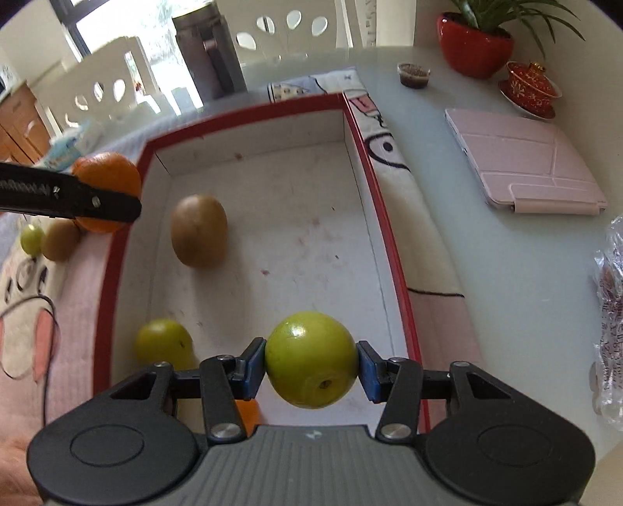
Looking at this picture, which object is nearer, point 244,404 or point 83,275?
point 244,404

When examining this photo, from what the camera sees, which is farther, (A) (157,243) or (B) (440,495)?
(A) (157,243)

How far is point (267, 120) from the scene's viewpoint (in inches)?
10.55

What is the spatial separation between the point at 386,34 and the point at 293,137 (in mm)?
595

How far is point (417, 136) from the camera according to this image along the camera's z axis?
33.1 centimetres

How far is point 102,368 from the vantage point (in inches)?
6.62

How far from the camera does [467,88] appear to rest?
38.2 cm

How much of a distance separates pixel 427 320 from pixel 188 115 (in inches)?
16.29

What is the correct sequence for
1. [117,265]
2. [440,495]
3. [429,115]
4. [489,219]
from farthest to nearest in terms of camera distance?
[429,115] > [489,219] > [117,265] > [440,495]

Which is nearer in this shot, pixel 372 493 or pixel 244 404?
pixel 372 493

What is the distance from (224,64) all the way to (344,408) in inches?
17.75

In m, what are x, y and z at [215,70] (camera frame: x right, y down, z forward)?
(-0.142, -0.303, 0.332)

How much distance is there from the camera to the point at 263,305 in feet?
0.772

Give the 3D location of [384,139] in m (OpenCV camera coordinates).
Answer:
(0.081, -0.153, 0.295)

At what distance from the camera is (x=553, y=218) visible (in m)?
0.264

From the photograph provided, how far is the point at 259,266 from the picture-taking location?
251 millimetres

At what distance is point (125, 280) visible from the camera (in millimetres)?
217

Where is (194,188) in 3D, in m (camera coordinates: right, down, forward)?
(-0.133, -0.100, 0.301)

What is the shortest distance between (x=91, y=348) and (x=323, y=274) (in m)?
0.255

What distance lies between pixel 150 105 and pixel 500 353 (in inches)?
28.29

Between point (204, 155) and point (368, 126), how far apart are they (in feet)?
0.633

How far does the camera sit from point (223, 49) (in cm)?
30.9

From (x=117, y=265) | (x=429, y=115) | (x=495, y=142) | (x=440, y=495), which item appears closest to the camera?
(x=440, y=495)
